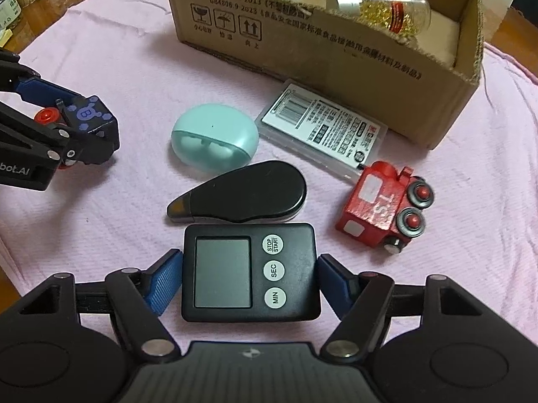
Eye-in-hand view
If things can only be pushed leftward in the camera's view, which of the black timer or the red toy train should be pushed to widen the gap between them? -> the black timer
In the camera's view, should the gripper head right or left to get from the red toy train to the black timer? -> left
